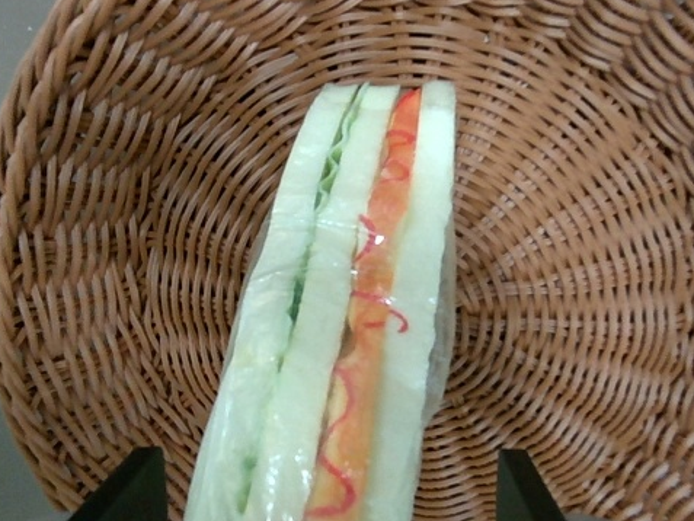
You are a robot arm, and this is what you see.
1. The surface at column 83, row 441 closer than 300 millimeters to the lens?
yes
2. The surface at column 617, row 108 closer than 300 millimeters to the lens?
yes
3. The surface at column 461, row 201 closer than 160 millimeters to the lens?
no
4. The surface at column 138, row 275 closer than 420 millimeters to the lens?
yes
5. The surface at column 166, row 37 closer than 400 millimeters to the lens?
yes
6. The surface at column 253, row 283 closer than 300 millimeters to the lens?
yes
